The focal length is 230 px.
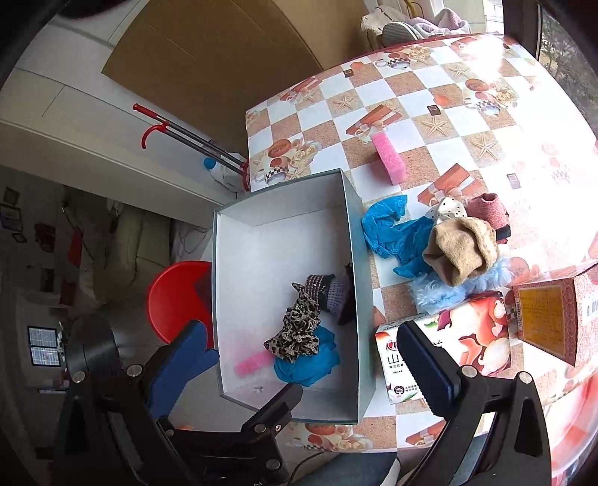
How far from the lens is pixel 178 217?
1.11m

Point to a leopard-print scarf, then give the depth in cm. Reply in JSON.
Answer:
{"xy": [295, 329], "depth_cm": 27.0}

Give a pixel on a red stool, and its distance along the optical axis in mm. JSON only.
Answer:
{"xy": [176, 299], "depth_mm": 675}

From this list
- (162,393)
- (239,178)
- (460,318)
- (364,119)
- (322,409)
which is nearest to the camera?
(162,393)

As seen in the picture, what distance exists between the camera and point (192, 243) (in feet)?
4.56

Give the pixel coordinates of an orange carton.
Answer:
(553, 318)

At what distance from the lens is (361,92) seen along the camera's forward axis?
0.35m

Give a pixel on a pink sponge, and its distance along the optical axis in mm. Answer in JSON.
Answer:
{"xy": [254, 363], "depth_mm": 356}

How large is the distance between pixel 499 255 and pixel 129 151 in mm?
1122

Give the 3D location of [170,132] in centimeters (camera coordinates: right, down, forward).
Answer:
(-43.7, -41.2, 60.3)

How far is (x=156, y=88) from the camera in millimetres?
544

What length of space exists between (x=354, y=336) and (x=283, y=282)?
5.55 inches

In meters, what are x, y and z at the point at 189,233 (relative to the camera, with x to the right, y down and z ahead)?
(-0.753, -0.147, 1.417)

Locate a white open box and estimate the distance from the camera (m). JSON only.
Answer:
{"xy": [262, 239], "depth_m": 0.401}

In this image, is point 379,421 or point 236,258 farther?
point 236,258

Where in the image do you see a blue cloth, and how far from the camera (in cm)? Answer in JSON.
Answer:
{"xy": [307, 363], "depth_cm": 27.3}

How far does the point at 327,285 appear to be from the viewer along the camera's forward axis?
0.29 metres

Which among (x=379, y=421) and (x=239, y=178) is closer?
(x=379, y=421)

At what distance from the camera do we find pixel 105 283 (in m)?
1.08

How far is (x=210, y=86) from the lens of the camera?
0.59 m

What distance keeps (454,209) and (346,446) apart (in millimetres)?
371

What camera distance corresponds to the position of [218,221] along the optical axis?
33.7 cm

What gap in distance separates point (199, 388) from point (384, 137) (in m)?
1.51
